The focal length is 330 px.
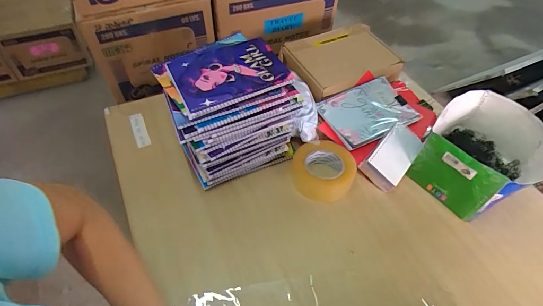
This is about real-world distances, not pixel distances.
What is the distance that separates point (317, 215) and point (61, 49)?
2466mm

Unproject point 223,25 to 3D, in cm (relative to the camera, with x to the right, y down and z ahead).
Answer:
(-15.1, -39.8, 103.5)

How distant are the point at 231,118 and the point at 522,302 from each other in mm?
611

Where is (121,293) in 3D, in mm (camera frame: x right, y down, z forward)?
(-178, 166, 390)

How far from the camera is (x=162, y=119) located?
86.3cm

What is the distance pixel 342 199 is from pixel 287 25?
690 millimetres

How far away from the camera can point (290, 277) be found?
595 mm

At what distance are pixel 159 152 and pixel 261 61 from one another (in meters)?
0.361

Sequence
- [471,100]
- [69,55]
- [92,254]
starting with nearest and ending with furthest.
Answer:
[92,254]
[471,100]
[69,55]

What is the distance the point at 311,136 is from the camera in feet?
2.512

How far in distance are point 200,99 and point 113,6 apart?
0.508m

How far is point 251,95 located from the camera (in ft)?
1.906

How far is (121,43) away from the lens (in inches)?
36.67

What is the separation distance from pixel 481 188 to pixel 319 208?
0.307 metres

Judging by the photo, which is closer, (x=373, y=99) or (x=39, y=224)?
(x=39, y=224)

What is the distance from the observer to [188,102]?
22.06 inches

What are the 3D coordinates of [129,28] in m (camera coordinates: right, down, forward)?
(-0.392, -0.341, 0.908)

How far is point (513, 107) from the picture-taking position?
73.9cm

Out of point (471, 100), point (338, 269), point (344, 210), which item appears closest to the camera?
point (338, 269)

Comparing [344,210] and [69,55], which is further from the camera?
[69,55]

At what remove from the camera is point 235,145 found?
0.662m

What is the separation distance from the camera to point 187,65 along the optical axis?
0.628 m

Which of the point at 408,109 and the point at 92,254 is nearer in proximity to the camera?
the point at 92,254
